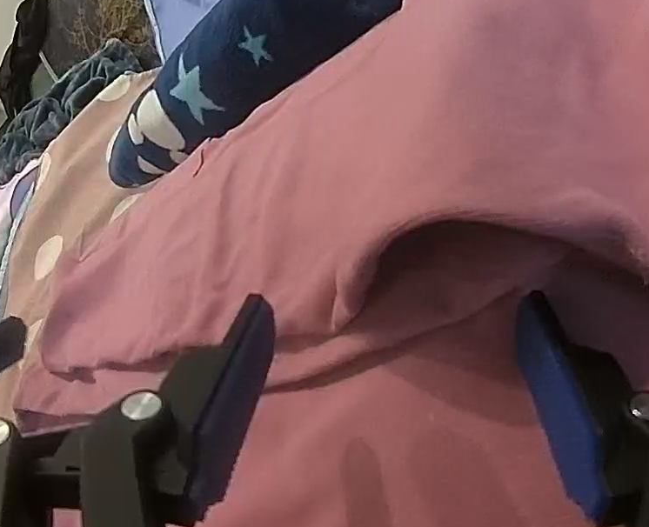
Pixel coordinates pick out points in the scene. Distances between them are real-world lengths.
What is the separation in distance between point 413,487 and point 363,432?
2.2 centimetres

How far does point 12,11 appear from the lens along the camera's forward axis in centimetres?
140.7

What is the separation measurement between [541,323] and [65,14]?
4.723 feet

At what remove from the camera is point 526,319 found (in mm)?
107

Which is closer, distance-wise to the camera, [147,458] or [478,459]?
[147,458]

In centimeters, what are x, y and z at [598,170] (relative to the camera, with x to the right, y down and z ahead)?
(5.2, -1.6, 9.1)

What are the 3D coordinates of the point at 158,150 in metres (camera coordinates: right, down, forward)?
(-0.162, -0.103, 0.492)

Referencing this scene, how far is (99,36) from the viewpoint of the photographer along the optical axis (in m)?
1.149

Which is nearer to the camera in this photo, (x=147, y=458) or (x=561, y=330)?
(x=147, y=458)

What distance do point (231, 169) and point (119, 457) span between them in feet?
0.695

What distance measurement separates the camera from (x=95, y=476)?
67mm

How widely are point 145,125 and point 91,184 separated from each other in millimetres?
293

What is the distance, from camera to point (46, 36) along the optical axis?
4.038 ft

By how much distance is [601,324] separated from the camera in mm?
104

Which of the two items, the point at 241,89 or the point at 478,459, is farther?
the point at 241,89

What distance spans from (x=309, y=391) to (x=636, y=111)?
114mm

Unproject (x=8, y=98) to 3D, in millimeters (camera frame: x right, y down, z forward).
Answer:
(-1003, -455, 1402)

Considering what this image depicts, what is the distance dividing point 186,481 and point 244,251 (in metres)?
0.144

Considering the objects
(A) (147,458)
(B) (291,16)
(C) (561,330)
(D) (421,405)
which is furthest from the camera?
(B) (291,16)

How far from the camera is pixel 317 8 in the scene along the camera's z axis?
0.975 feet

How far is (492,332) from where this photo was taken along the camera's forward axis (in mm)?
122

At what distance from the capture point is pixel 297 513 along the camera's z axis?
0.131 m

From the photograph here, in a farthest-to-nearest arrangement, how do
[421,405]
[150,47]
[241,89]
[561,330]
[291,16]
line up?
[150,47] > [241,89] > [291,16] > [421,405] > [561,330]
